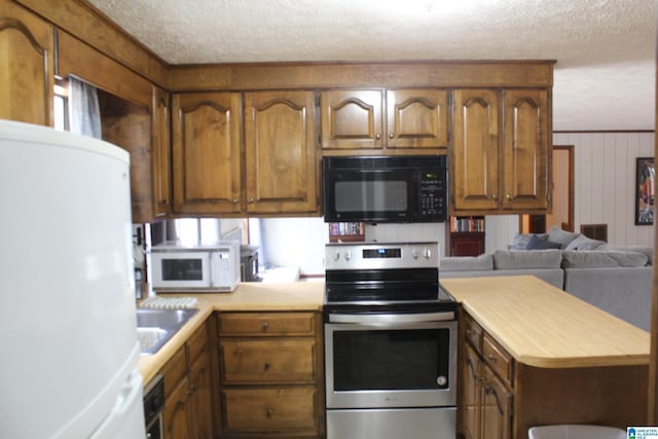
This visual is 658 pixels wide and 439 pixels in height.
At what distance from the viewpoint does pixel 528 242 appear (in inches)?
217

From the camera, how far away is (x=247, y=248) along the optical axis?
372 centimetres

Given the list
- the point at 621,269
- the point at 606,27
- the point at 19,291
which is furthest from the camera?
the point at 621,269

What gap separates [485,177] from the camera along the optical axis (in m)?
2.47

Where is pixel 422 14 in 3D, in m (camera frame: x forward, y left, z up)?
(1.77, -0.40, 0.88)

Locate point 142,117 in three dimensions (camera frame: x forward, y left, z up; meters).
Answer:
(2.28, 1.04, 0.57)

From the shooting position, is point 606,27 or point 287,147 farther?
point 287,147

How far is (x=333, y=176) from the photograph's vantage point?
2398 millimetres

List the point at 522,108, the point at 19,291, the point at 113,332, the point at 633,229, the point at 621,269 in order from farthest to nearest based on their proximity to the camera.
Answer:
the point at 633,229 > the point at 621,269 > the point at 522,108 > the point at 113,332 > the point at 19,291

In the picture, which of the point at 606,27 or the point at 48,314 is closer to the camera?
the point at 48,314

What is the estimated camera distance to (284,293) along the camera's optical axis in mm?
2445

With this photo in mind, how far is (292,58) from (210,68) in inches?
20.1

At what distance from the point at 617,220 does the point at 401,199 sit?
5.63 m

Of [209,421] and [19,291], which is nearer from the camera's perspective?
[19,291]

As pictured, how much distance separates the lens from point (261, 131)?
2.48 meters

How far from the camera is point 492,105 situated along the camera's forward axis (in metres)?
2.46

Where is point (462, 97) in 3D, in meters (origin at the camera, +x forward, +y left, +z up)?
(2.44, -0.79, 0.73)

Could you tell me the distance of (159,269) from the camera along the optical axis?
242cm

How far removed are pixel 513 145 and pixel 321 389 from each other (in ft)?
5.95

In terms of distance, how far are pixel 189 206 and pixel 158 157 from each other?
33 centimetres

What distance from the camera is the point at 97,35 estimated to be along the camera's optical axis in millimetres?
1733

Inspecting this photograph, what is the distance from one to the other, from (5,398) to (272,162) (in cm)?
199

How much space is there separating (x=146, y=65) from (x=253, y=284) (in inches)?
56.7
